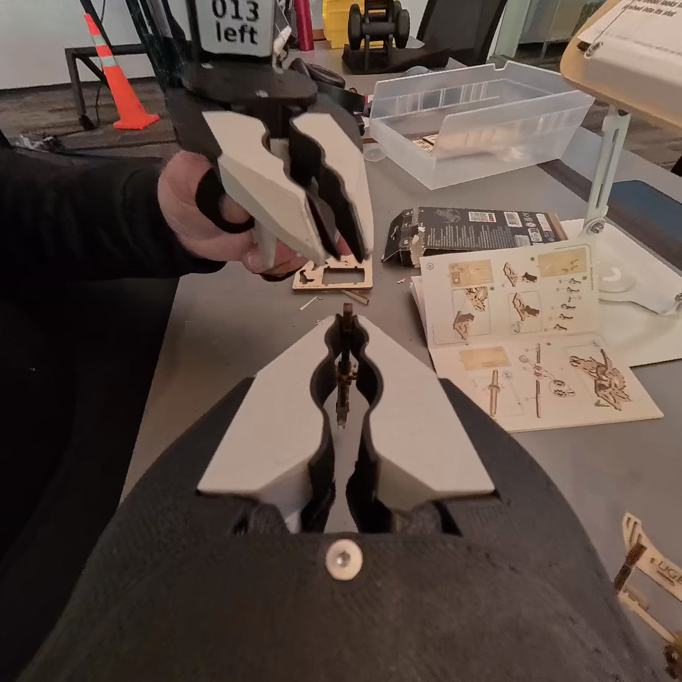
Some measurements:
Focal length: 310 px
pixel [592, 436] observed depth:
22.9 cm
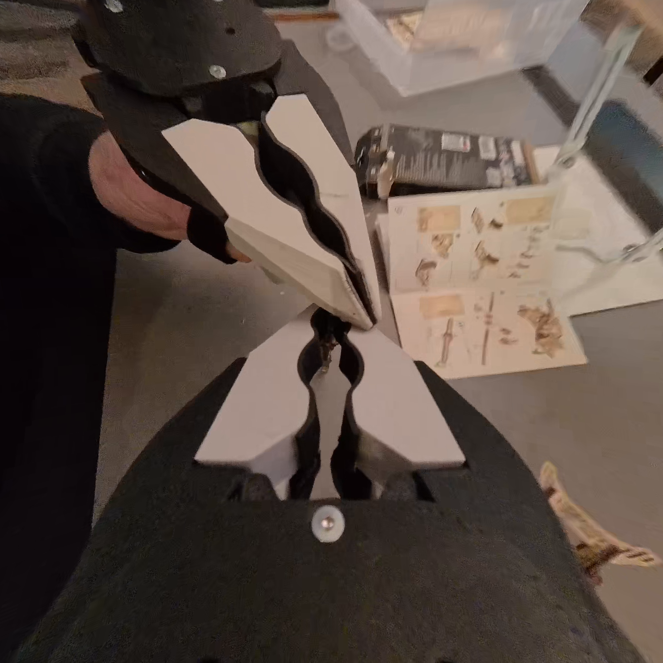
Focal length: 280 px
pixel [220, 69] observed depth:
10.7 cm
